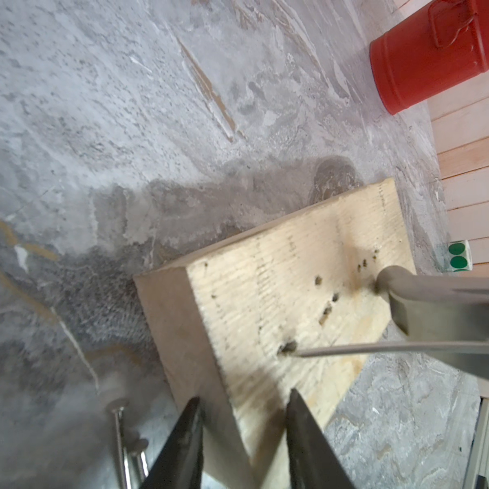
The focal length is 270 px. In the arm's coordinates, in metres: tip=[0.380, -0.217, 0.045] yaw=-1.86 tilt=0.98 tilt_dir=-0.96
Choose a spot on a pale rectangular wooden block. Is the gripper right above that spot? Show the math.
Pale rectangular wooden block: pixel (277, 286)
Where the gripper would land: (244, 405)
Gap right in the image ≈ 0.006 m
Gap up in the image ≈ 0.038 m
Image right, in the arm's axes = (cos(yaw), sin(yaw)) = (cos(-1.86), sin(-1.86)) = (-0.285, -0.958)
Image up, in the arm's axes = (-sin(yaw), cos(yaw)) = (0.958, -0.285)
Move = gap right · image right + gap up · image up = 0.006 · (-0.285, -0.958) + 0.038 · (0.958, -0.285) = (0.035, -0.017) m
Goal = tip + move = (0.380, -0.217) + (0.035, -0.017) = (0.415, -0.234) m
Distance to move = √(0.035² + (-0.017)²) = 0.039 m
Lined up (within 0.02 m)? 0.039 ≥ 0.02, so no
